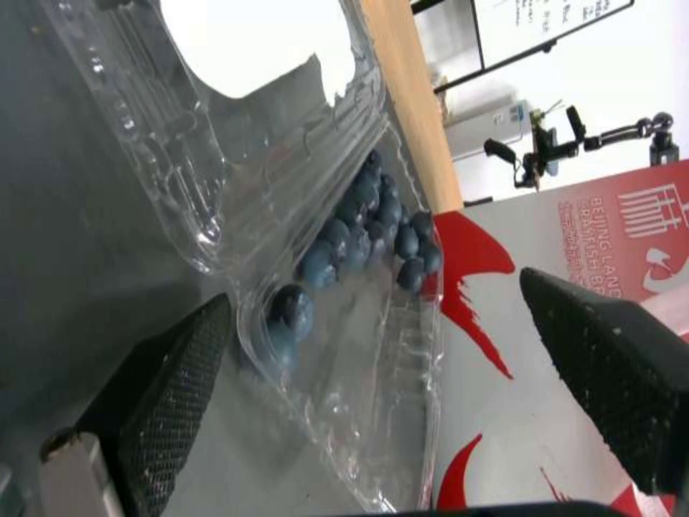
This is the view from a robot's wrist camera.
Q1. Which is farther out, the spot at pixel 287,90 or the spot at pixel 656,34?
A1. The spot at pixel 656,34

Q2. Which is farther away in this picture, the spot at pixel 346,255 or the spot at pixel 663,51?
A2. The spot at pixel 663,51

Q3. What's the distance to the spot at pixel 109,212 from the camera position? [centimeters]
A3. ~10 cm

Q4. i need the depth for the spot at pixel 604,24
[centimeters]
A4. ~222 cm

